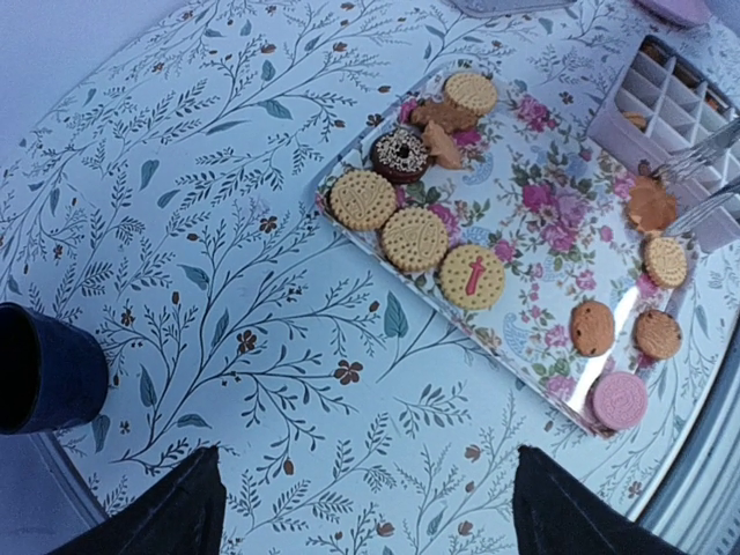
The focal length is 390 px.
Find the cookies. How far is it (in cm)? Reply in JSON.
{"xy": [414, 238], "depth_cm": 27.8}
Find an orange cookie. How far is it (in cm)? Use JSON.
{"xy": [651, 206], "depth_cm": 26.9}
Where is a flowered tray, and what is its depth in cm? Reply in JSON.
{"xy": [544, 197], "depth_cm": 29.8}
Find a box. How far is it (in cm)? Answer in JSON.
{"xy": [613, 116], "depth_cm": 27.0}
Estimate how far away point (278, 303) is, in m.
0.278
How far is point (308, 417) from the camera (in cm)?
25.6
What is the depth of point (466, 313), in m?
0.272
